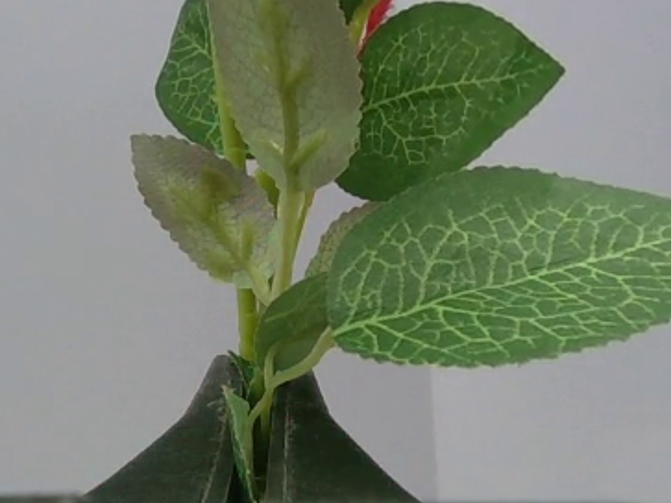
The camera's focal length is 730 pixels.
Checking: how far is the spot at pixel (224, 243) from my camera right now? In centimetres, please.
11.0

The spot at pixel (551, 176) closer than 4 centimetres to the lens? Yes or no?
No.

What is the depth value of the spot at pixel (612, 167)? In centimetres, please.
42.6

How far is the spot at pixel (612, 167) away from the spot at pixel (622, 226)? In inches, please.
14.2

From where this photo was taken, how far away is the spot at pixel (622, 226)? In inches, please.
3.5

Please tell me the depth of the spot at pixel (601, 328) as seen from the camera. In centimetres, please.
8.4

